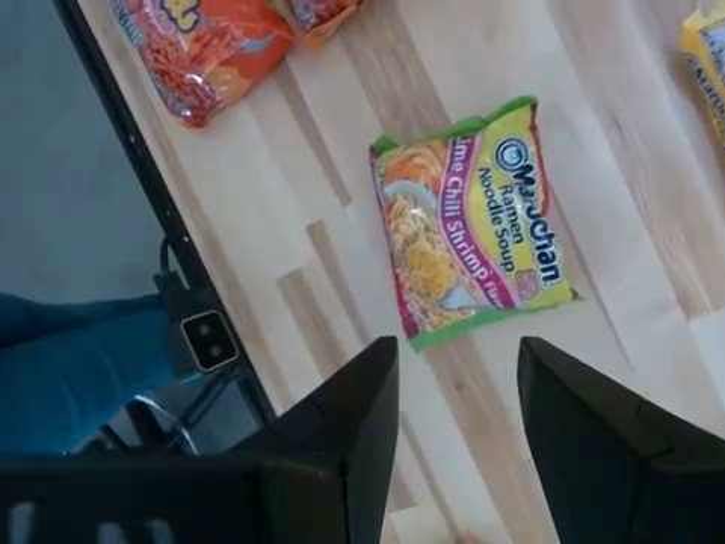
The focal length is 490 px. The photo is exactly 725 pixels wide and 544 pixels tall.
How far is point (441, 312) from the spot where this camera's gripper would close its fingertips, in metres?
0.216

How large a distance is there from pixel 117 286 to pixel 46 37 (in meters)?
0.702

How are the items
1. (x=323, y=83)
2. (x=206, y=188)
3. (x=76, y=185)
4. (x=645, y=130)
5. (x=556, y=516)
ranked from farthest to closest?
(x=76, y=185)
(x=206, y=188)
(x=323, y=83)
(x=645, y=130)
(x=556, y=516)

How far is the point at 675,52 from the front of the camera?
281 mm

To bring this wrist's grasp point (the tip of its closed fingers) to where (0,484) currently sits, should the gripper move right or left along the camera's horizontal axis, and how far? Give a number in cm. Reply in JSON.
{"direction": "left", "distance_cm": 4.9}

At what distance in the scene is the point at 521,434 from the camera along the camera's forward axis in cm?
35.0

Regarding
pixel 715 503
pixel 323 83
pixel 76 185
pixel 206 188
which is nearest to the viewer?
pixel 715 503

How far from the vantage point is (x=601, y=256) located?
0.313 m

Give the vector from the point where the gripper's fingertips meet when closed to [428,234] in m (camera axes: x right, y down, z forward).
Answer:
(0.020, -0.043, 0.205)

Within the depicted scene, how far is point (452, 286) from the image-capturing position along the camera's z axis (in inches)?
12.31

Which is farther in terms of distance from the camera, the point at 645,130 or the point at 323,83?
the point at 323,83

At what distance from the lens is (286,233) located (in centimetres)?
39.3

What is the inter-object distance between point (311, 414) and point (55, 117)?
1680 mm

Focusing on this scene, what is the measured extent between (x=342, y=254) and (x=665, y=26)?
10.41 inches

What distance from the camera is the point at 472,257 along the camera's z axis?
306 mm

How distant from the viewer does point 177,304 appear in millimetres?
389

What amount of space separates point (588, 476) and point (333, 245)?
0.321 meters

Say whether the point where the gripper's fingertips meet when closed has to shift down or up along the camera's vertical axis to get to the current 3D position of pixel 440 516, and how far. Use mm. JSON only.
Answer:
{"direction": "down", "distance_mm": 177}

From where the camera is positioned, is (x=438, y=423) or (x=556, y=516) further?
(x=438, y=423)

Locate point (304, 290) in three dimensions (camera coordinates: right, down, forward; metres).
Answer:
(-0.045, 0.015, 0.394)

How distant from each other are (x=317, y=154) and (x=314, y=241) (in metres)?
0.065

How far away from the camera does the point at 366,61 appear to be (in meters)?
0.351

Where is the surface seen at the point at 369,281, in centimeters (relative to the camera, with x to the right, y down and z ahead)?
(0.6, 0.8, 37.4)

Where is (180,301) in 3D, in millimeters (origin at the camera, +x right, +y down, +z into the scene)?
(-139, 23, 392)

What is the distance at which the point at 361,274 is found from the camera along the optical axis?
1.232ft

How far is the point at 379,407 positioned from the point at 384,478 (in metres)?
0.016
